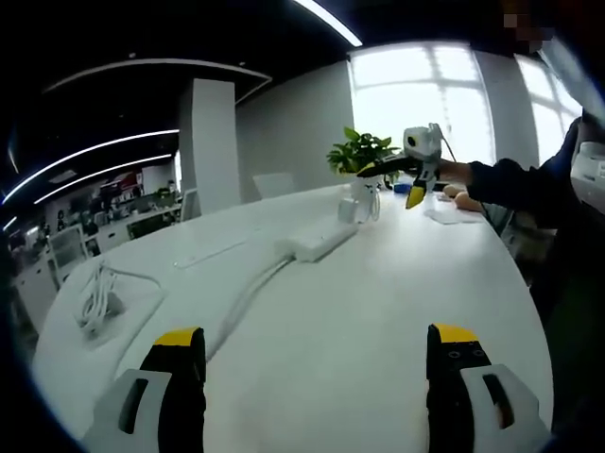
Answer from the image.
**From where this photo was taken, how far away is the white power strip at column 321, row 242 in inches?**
13.7 inches

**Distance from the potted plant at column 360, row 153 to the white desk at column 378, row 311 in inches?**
32.3 inches

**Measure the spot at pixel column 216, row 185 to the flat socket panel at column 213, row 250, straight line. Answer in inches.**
99.4 inches

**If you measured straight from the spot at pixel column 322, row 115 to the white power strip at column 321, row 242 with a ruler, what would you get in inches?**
106.0 inches

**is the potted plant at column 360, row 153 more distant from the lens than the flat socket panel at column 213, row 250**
yes

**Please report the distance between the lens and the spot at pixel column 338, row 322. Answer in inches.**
7.4 inches

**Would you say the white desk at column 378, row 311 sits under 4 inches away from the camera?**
no

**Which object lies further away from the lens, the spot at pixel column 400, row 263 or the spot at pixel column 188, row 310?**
the spot at pixel column 400, row 263

